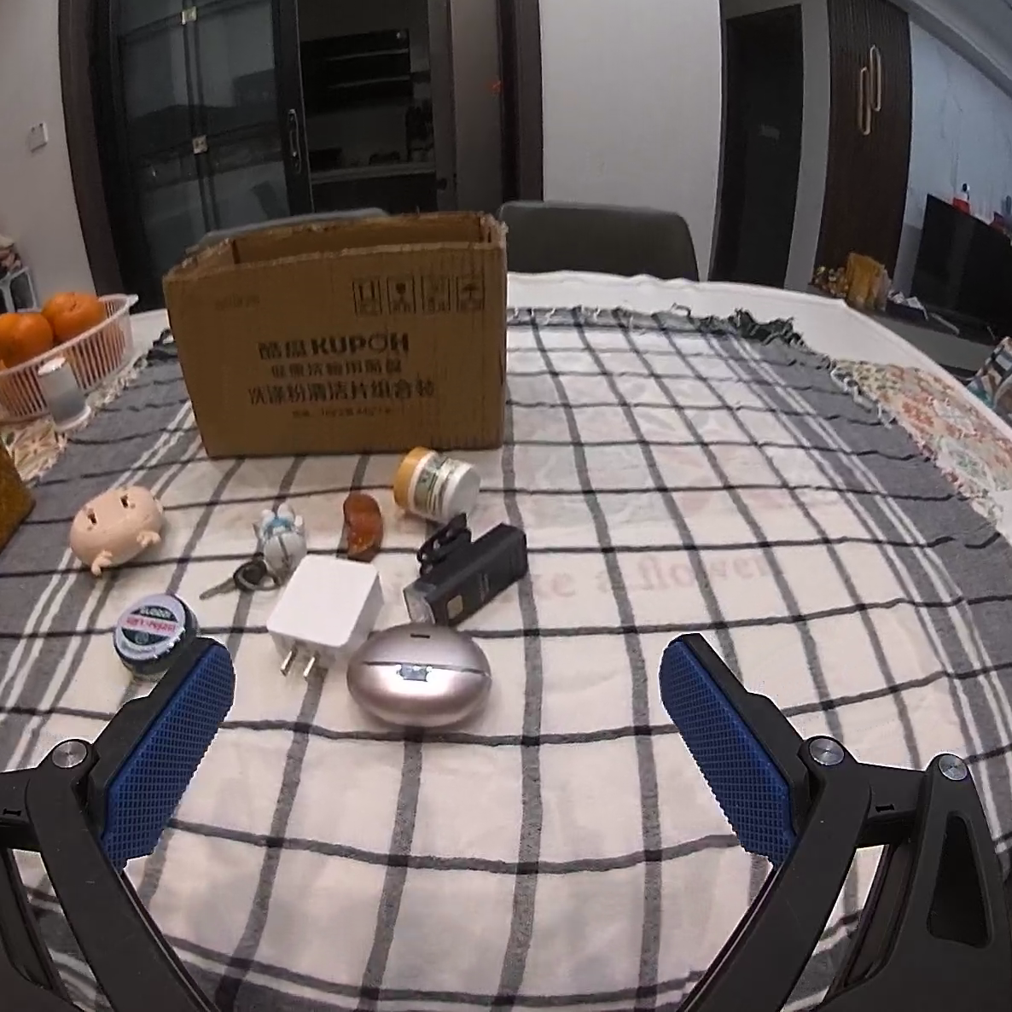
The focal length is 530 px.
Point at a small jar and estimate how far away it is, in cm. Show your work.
Pixel: (438, 484)
Opposite edges: (394, 473), (476, 502)
Span in the image = sqrt((476 - 394)^2 + (502 - 473)^2) = 87 px
Actual span: about 5.2 cm
Depth = focal length * actual span / span in the image = 530 * 5.2 / 87 = 31.7 cm
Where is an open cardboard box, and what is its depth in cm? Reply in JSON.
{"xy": [344, 347], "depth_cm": 32.9}
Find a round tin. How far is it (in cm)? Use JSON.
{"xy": [154, 629], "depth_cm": 23.9}
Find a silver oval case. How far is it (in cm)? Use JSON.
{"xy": [422, 676], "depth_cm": 20.8}
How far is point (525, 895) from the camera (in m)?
0.154
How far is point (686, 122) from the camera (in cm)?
121.4
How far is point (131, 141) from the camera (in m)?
1.282
